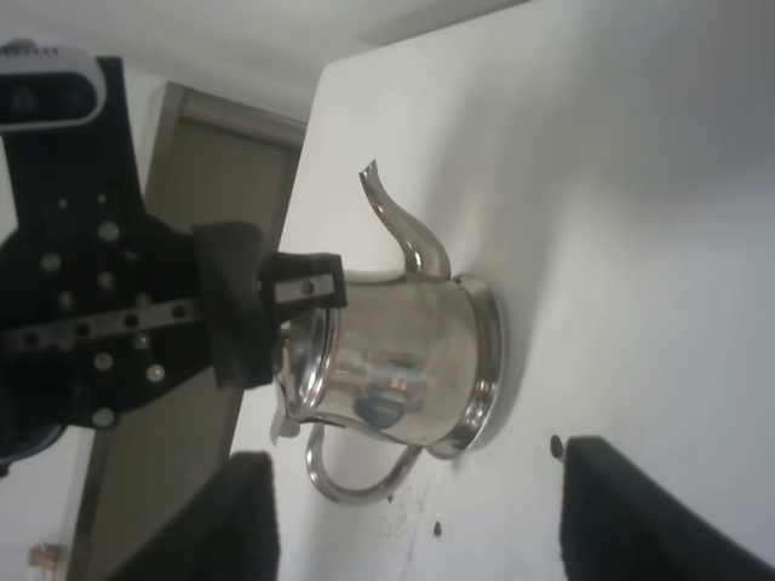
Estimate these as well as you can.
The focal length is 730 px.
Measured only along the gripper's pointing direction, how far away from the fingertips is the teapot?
181 mm
